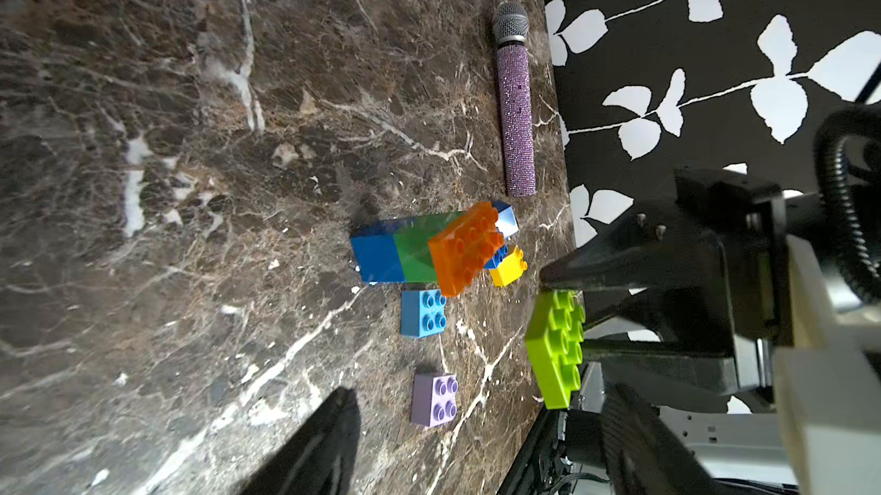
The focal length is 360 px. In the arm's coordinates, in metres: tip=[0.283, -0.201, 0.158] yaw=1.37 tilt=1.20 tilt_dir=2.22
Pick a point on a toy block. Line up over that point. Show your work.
Toy block: at (554, 337)
Going straight down, the gripper lands at: (201, 365)
Gap right in the image ≈ 0.066 m
Gap up in the image ≈ 0.011 m
Image right, in the arm's axes = (cos(yaw), sin(yaw)) = (cos(1.37), sin(1.37)) = (0.199, 0.980)
Image up, in the arm's axes = (-sin(yaw), cos(yaw)) = (-0.980, 0.199)
Move = gap right * image right + gap up * image up = 0.066 * (0.199, 0.980) + 0.011 * (-0.980, 0.199) = (0.002, 0.067) m
Target = tip + move = (0.283, -0.201) + (0.002, 0.067) = (0.285, -0.134) m
Length of the move = sqrt(0.002^2 + 0.067^2) = 0.067 m
Lined up before the move (within 0.02 m)? 0.067 >= 0.02, so no
